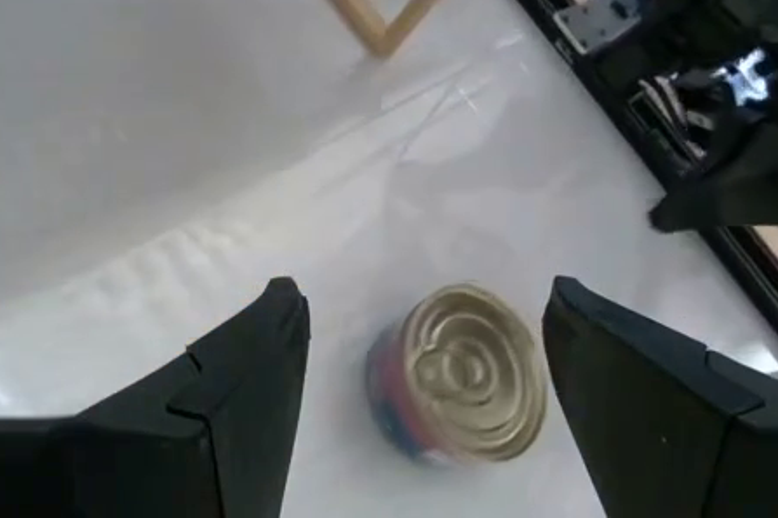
Question: left or right for the can at x=458, y=386
Answer: right

Question: Which way in the onboard image, up or down, gets the tool pointing at the can at x=458, y=386?
Answer: down

Question: For this image, determine the depth of the can at x=458, y=386.
Answer: 26.5 cm

